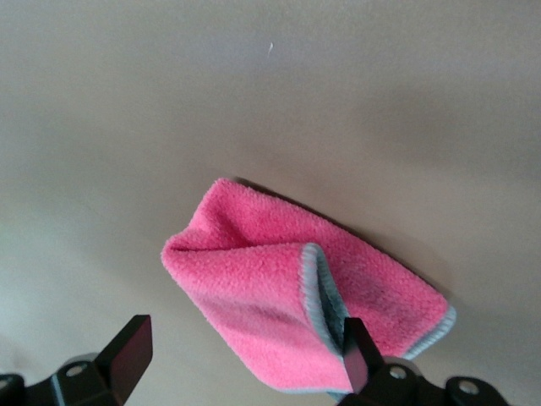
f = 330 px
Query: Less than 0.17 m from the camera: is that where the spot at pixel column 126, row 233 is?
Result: Nope.
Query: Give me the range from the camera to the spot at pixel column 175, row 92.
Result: Roughly 0.175 m from the viewpoint.
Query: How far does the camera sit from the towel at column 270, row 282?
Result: Somewhere near 0.130 m.
